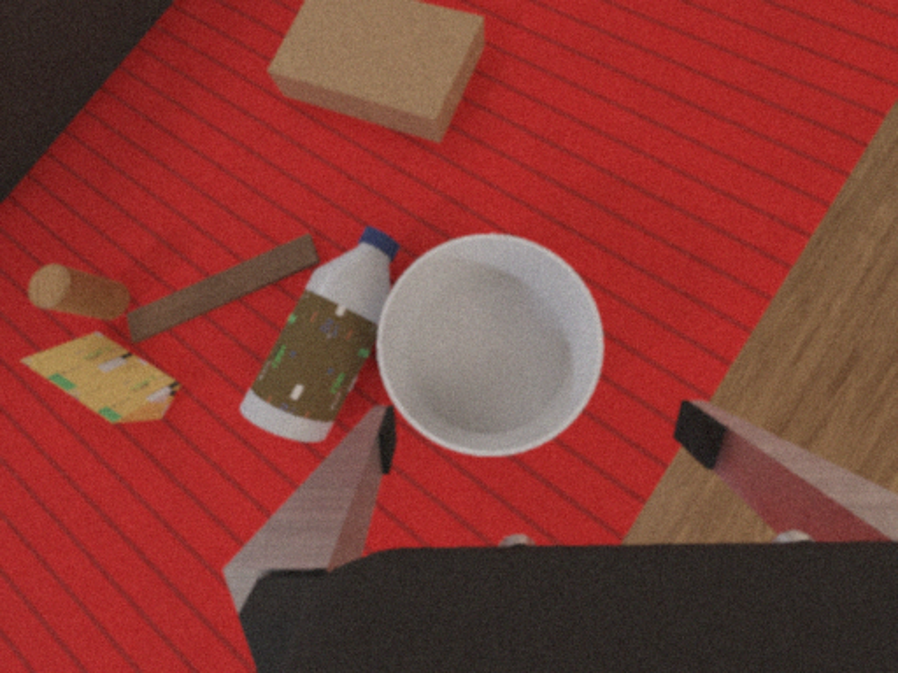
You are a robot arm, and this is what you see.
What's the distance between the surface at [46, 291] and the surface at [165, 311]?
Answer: 8 cm
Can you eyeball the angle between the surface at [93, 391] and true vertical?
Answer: 41 deg
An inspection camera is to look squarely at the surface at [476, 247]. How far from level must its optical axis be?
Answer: 1 deg
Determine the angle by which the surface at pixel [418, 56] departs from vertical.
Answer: 90 deg
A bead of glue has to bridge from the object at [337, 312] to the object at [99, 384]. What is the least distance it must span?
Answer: 10 cm
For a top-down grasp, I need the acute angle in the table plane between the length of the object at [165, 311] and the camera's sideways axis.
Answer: 22 deg
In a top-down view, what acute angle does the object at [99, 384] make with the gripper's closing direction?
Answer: 28 deg
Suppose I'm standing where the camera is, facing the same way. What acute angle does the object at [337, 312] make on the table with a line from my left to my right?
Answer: 64 deg
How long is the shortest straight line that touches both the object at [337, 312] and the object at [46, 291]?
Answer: 18 cm
